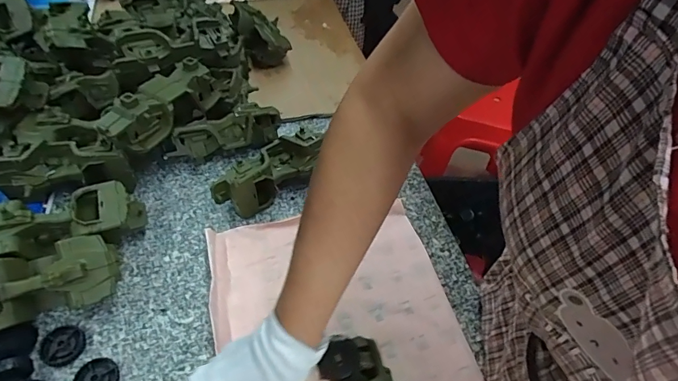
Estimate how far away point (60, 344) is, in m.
0.476
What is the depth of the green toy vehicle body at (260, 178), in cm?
63.6
